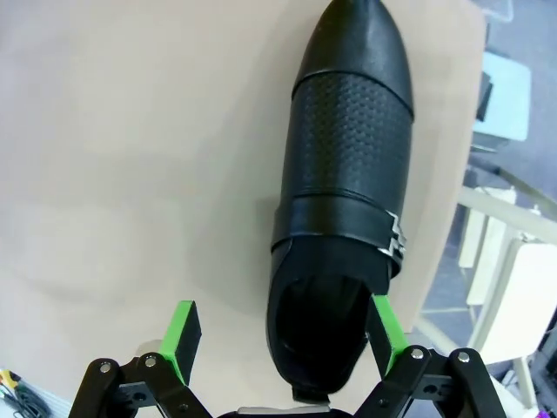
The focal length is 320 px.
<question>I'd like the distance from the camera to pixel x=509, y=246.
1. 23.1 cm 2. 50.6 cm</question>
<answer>2</answer>
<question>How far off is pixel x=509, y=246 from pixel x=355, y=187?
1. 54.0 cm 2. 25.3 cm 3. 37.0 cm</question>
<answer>1</answer>
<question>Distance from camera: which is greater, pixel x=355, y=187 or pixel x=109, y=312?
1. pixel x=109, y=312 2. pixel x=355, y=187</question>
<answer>1</answer>
